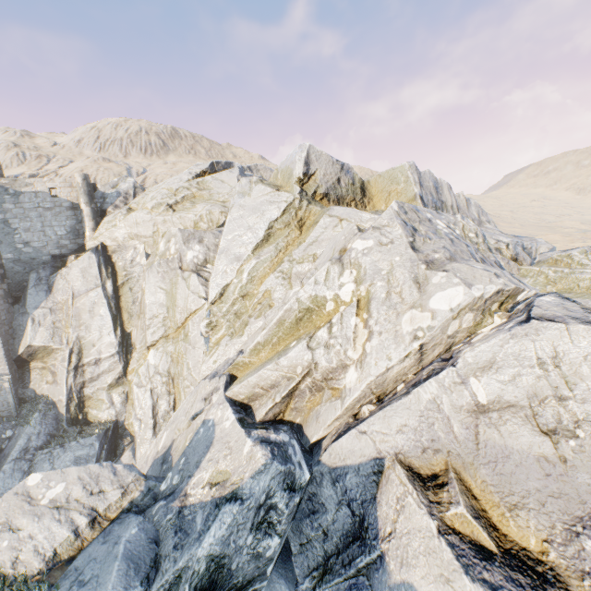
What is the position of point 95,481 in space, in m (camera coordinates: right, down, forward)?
(-5.56, 5.17, 8.21)

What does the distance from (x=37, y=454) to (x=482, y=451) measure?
24773 millimetres

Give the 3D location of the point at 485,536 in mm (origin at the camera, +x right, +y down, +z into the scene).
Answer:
(2654, 3377, 4133)

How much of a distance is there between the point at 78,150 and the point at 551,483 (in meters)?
101

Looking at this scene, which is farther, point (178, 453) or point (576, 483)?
point (178, 453)

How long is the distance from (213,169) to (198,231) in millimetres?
12127

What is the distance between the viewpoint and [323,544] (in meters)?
5.75

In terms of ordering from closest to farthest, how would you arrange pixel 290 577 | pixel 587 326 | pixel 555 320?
1. pixel 587 326
2. pixel 555 320
3. pixel 290 577

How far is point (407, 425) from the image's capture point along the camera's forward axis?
226 inches

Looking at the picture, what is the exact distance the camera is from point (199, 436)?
8344 mm

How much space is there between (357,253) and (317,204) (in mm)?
8331

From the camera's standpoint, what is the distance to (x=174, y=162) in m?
70.0

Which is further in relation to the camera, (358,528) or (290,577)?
(290,577)

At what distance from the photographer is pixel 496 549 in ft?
13.3

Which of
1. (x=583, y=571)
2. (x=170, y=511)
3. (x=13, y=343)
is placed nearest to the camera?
(x=583, y=571)

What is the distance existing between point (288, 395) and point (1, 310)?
24988mm

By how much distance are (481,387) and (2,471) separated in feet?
85.7

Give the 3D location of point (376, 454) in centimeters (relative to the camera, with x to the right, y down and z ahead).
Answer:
(160, 315, 584)

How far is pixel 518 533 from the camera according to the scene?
4.27m

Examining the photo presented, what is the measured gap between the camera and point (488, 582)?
3549mm

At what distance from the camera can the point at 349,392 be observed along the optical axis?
6.79m

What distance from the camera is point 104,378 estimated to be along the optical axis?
20500 millimetres

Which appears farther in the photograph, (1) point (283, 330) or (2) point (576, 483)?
(1) point (283, 330)
